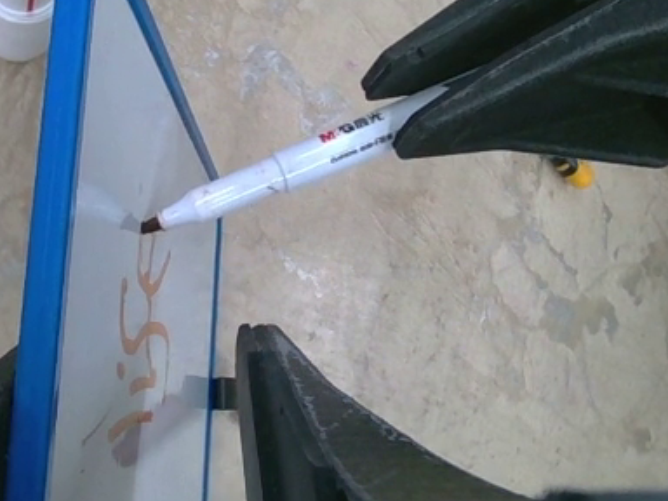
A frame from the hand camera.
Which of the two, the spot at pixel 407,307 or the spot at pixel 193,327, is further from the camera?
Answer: the spot at pixel 407,307
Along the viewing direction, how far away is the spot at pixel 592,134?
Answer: 7 in
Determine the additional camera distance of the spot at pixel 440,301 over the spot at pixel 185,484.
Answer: 6 in
